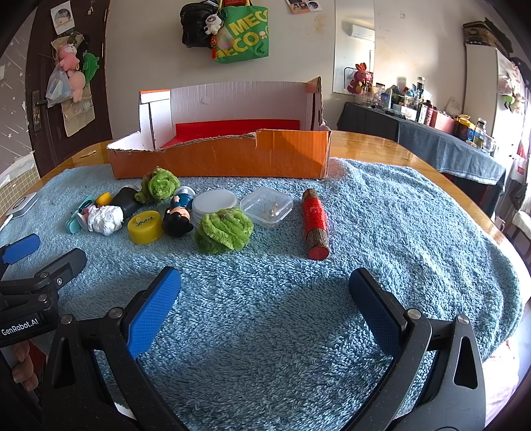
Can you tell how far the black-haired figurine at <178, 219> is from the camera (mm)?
140
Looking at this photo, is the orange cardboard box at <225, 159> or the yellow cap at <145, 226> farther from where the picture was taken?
orange cardboard box
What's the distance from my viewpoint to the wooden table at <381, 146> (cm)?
39.4
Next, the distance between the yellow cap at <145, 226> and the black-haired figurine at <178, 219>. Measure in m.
0.029
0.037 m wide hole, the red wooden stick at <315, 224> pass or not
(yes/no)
yes
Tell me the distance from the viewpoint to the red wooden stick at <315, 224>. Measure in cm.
13.8
